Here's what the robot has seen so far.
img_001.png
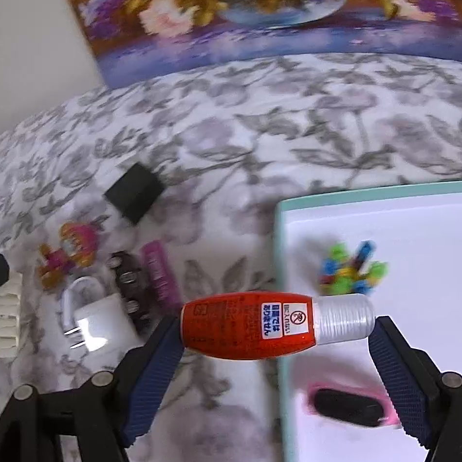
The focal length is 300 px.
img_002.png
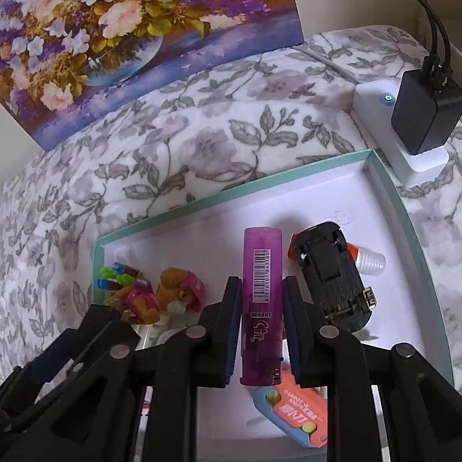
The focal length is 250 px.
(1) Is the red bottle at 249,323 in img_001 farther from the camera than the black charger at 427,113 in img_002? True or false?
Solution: False
